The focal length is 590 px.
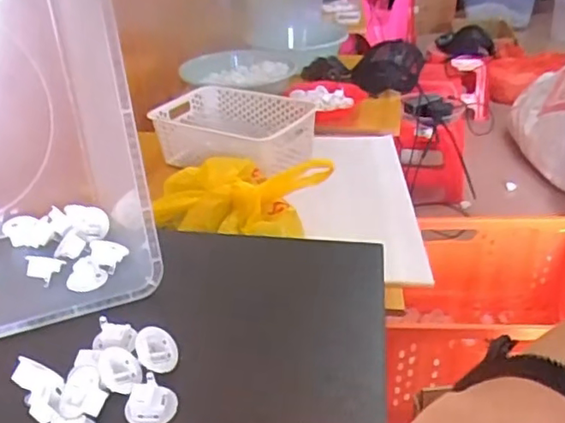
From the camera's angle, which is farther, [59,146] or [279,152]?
[279,152]

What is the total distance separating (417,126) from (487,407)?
174.3 centimetres

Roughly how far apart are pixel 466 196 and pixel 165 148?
128.5 cm

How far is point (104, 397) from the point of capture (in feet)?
1.21

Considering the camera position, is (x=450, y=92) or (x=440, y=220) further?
(x=450, y=92)

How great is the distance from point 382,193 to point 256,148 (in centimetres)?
38.2

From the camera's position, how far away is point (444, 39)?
2726mm

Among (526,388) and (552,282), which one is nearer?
(526,388)

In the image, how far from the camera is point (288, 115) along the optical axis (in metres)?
1.25

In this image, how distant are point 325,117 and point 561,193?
114.2 cm

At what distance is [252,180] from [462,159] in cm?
131.8

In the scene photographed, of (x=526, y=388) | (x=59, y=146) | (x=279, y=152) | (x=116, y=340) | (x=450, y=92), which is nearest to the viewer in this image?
(x=526, y=388)

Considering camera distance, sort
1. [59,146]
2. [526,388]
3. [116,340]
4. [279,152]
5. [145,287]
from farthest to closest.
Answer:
[279,152], [59,146], [145,287], [116,340], [526,388]

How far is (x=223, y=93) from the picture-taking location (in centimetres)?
129.7

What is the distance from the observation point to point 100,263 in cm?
48.7

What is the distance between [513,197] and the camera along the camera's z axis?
2158 millimetres

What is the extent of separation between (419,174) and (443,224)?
27.20 inches

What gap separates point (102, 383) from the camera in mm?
373

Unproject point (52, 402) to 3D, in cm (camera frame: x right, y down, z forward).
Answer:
(-14.8, 12.2, 36.8)

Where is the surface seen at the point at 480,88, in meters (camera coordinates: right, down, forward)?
(0.807, -0.503, 2.481)

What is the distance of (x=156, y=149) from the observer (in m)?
1.31

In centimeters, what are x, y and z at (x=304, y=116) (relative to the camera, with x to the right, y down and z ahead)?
(4.2, -18.7, 117.2)

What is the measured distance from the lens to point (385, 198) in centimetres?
135.6
